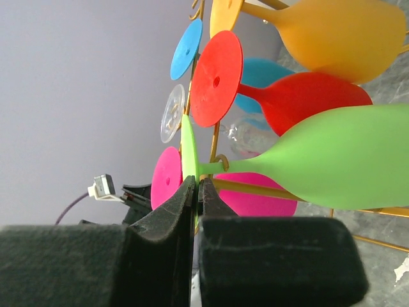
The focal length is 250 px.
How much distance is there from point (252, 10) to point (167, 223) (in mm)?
207

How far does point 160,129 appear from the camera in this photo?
729 millimetres

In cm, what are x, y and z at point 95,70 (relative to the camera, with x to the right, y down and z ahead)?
(-28.9, -20.7, 63.8)

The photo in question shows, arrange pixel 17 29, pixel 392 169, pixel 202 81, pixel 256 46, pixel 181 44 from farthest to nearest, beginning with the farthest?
pixel 256 46, pixel 17 29, pixel 181 44, pixel 202 81, pixel 392 169

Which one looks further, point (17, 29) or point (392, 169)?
point (17, 29)

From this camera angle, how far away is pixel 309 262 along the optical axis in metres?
0.030

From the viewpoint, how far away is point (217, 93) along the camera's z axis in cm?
19.1

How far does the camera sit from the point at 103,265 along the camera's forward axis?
3.0 cm

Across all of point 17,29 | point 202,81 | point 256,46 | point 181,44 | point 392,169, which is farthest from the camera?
point 256,46

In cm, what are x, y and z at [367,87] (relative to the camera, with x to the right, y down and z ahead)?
(28.7, -11.7, 45.1)

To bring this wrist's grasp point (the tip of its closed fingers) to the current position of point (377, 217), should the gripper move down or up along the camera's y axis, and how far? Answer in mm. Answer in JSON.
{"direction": "down", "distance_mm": 86}

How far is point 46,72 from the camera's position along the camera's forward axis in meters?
0.603

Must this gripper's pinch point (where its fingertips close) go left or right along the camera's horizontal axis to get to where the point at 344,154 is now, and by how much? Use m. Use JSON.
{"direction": "right", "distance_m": 0.089}

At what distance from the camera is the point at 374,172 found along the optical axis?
158 mm

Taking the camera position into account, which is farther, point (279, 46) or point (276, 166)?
point (279, 46)

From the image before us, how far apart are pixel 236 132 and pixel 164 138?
0.313ft

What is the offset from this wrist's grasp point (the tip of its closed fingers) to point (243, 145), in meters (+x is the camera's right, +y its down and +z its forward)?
(0.048, -0.025, 0.187)

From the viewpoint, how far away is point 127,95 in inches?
26.67

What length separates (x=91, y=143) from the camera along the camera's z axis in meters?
0.679

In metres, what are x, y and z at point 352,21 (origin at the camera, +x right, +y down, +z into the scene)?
(0.129, -0.117, 0.223)

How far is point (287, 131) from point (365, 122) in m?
0.050

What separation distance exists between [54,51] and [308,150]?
0.661 metres

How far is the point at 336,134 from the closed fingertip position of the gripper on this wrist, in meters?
0.092

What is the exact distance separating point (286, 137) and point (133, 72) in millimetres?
585

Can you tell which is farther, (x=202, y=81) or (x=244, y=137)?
(x=244, y=137)

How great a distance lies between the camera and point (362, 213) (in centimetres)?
41.6

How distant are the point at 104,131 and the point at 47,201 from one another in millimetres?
249
